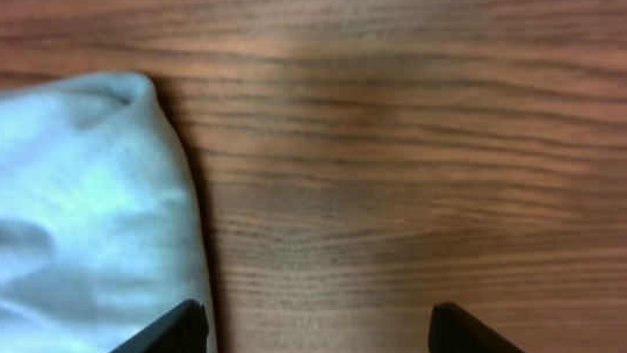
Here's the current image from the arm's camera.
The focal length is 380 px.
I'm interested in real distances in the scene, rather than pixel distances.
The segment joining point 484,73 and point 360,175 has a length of 2 in.
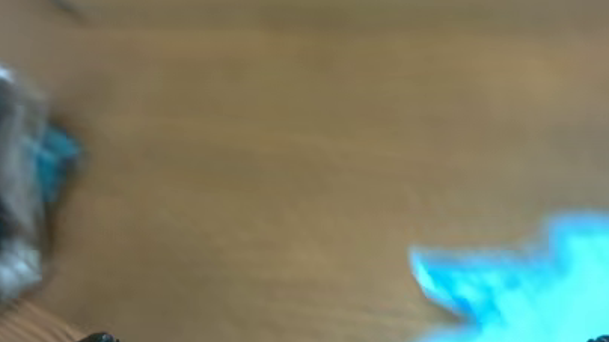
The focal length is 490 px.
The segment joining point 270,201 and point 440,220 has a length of 6 in.
